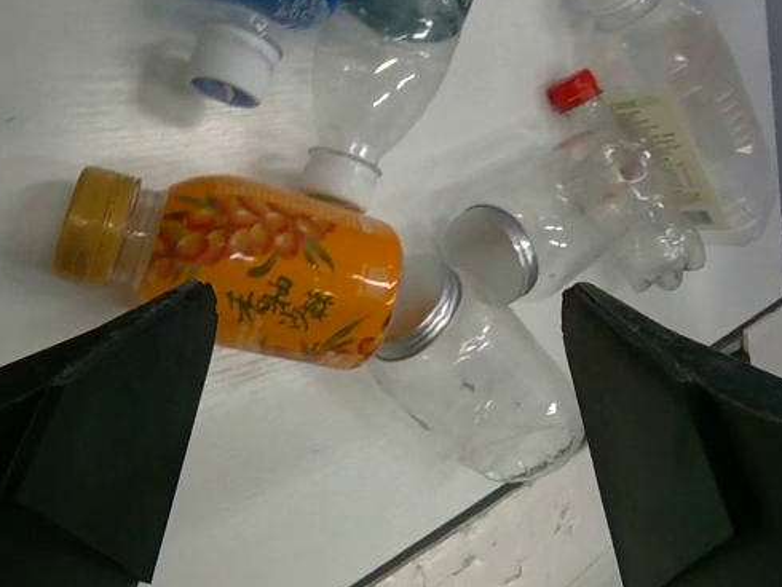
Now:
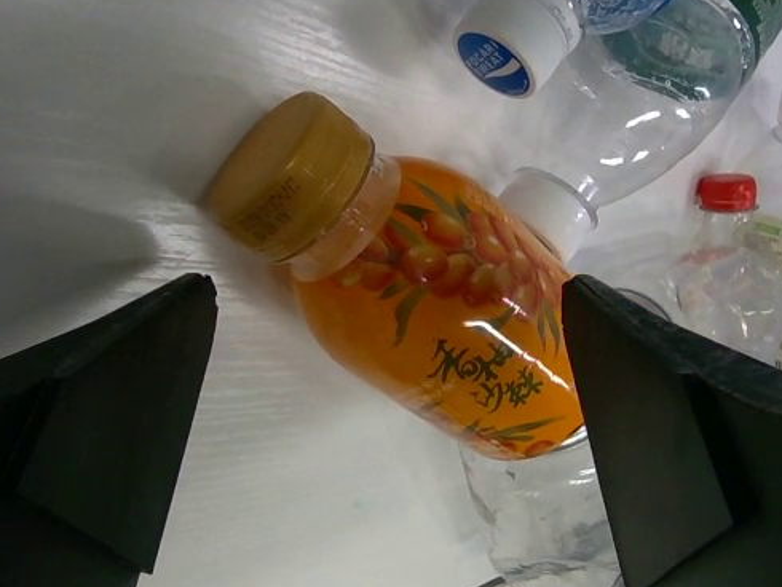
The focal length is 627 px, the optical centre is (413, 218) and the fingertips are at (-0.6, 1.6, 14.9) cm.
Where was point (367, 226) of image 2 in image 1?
[146, 238]
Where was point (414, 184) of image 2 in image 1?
[175, 198]
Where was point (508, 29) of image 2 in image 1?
[210, 67]
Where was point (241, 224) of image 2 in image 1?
[64, 268]
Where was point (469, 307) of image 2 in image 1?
[238, 262]
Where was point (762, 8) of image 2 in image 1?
out of view
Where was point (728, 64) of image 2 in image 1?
[423, 9]
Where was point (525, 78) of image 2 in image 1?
[243, 93]
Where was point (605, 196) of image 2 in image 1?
[379, 148]
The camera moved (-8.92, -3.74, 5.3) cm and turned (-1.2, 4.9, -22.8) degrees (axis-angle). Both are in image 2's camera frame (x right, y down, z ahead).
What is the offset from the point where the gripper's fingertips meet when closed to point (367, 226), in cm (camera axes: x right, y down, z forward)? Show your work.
Match in image 1: (146, 238)
Lens distortion: small
Without the rotation = (146, 238) rotated by (1.2, -4.9, 22.8) degrees = (98, 105)
Parallax in x = 98 - 367 = -269 px
Pixels from centre = 98 - 413 = -315 px
Depth = (focal length · move right - pixels from centre · move ahead) / parallax = (627 · (-8.92) - (-315) · 5.3) / (-269) = (-5592.84 - (-1669.5)) / (-269) = -3923.34 / (-269) = 14.6 cm
Right of the camera = (x - centre x) · depth / focal length = (367 - 413) · 14.6 / 627 = -1.1 cm
Down from the camera = (y - centre y) · depth / focal length = (226 - 218) · 14.6 / 627 = 0.2 cm
From the fingertips = (right, down, depth) - fingertips = (-1.1, 0.2, 14.6) - (-0.6, 1.6, 14.9) = (-0.5, -1.4, -0.3) cm
Between the fingers? maybe
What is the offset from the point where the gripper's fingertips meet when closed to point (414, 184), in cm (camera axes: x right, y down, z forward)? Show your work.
Match in image 1: (175, 198)
Lens distortion: small
Without the rotation = (175, 198) rotated by (1.2, -4.9, 22.8) degrees = (143, 79)
Parallax in x = 143 - 414 = -271 px
Pixels from centre = 143 - 413 = -270 px
Depth = (focal length · move right - pixels from centre · move ahead) / parallax = (627 · (-8.92) - (-270) · 5.3) / (-271) = (-5592.84 - (-1431)) / (-271) = -4161.84 / (-271) = 15.4 cm
Right of the camera = (x - centre x) · depth / focal length = (414 - 413) · 15.4 / 627 = 0.0 cm
Down from the camera = (y - centre y) · depth / focal length = (184 - 218) · 15.4 / 627 = -0.8 cm
From the fingertips = (right, down, depth) - fingertips = (0.0, -0.8, 15.4) - (-0.6, 1.6, 14.9) = (0.6, -2.4, 0.5) cm
Between the fingers? no
